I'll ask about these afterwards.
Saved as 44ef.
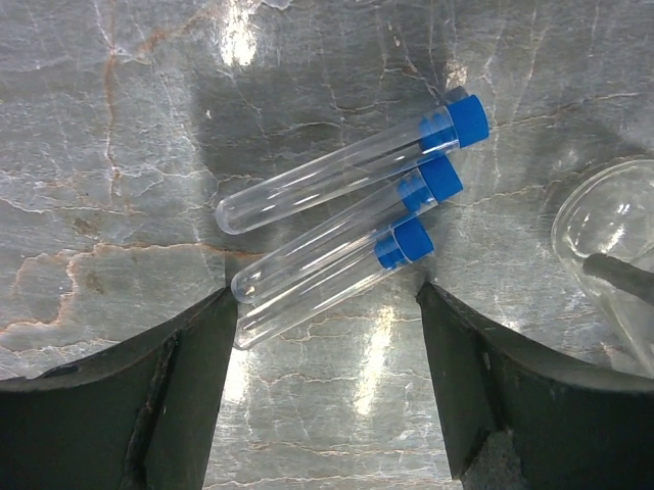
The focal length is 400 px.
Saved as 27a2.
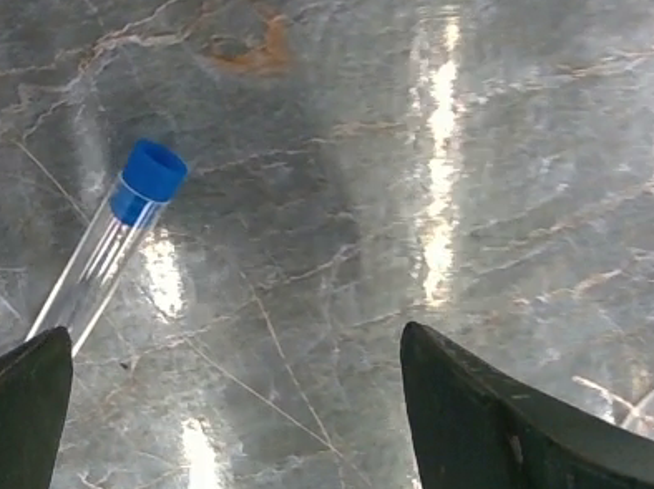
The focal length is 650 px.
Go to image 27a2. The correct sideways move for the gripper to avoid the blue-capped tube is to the right.
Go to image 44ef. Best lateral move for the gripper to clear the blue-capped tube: left.
